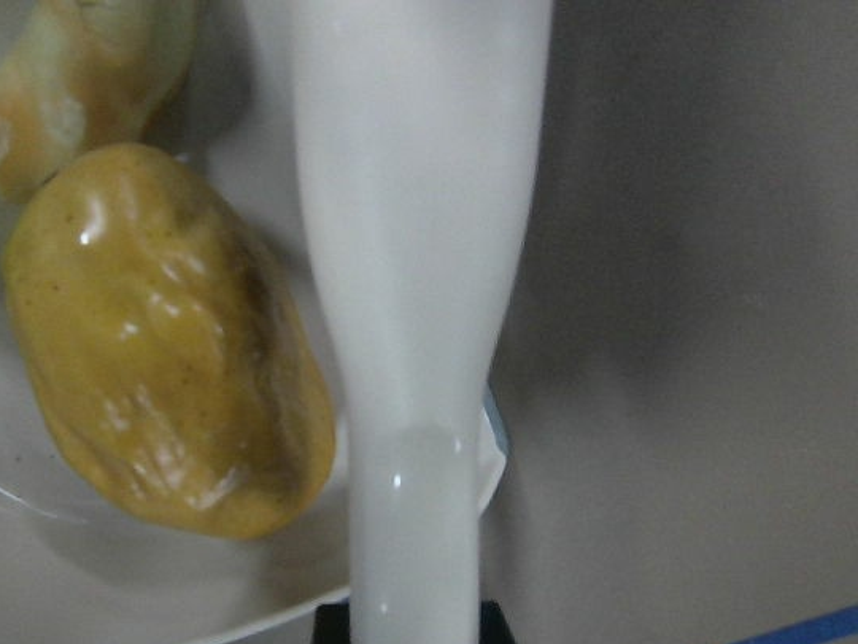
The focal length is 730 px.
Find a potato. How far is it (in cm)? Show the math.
Position in the image: (181, 393)
Edges: (88, 153), (237, 537)
Apparent span = √((237 − 88)² + (537 − 153)²) = 412 px
True span ≈ 9.7 cm
Distance from the camera = focal length × true span ÷ apparent span = 730 × 9.7 ÷ 412 = 17.2 cm
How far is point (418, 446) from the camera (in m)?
0.123
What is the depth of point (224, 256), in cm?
15.3
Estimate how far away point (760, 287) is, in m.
0.190
